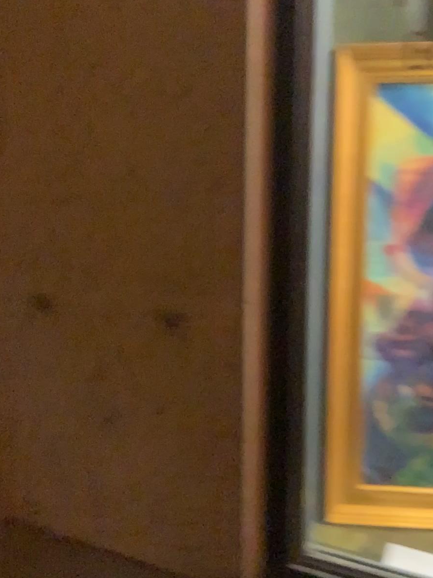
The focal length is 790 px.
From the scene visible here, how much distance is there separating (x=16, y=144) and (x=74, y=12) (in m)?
0.26

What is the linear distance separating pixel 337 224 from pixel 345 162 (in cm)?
12

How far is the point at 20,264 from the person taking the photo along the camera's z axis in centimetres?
147

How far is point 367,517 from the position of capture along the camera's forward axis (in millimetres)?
1562

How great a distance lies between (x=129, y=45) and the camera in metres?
1.27

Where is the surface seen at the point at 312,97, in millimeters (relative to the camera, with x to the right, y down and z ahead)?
(156, -312, 1280)

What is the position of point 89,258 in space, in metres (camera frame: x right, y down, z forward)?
(-0.22, -0.06, 1.38)

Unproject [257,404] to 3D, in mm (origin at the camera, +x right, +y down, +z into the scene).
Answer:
(66, 185, 1284)

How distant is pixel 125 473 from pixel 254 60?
2.48ft

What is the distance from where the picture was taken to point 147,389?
54.2 inches

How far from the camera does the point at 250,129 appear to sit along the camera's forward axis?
1.20m

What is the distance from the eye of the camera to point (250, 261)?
1238 mm

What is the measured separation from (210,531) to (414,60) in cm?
89

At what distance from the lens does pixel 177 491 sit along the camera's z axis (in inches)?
54.6

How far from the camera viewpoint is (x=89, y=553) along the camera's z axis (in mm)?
1507

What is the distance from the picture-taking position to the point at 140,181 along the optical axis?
51.3 inches
